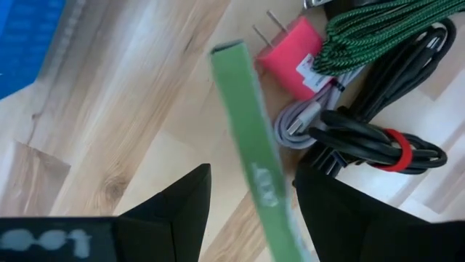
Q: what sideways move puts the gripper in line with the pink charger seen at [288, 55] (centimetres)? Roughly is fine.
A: Right 2 cm.
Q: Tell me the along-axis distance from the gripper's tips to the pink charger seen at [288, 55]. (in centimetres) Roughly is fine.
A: ~5 cm.
